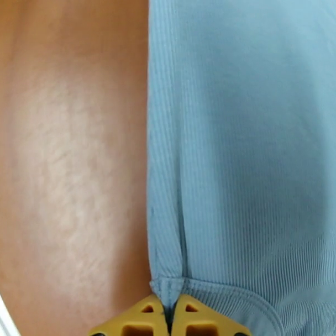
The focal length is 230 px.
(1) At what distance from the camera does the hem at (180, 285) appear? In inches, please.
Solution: 3.5
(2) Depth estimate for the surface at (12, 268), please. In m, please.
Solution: 0.097
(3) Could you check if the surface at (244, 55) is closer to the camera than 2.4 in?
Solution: nope
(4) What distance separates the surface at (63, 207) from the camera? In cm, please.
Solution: 9.7
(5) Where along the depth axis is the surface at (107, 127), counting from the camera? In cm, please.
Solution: 9.6
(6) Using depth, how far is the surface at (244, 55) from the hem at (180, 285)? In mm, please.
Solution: 107
